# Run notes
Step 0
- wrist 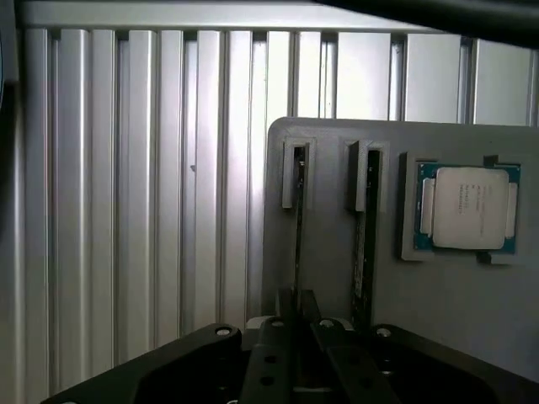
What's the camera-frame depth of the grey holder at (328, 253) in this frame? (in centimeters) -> The distance between the lens and the grey holder at (328, 253) is 18.5 centimeters.
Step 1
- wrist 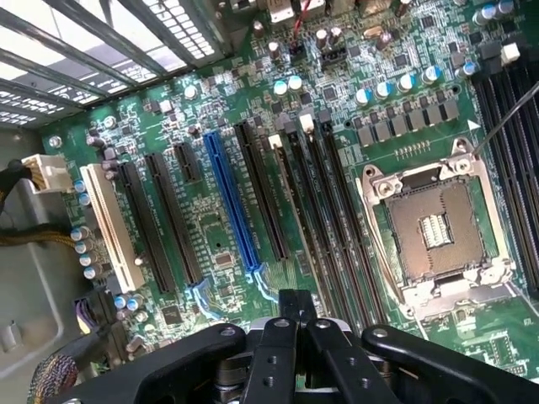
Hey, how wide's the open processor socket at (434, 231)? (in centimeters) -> The open processor socket at (434, 231) is approximately 7.7 centimeters in width.
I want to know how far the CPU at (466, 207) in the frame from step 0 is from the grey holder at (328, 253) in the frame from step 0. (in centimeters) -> The distance of the CPU at (466, 207) in the frame from step 0 from the grey holder at (328, 253) in the frame from step 0 is about 7.5 centimeters.
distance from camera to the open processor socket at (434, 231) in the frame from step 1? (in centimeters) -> The open processor socket at (434, 231) in the frame from step 1 sits 20.6 centimeters from the camera.
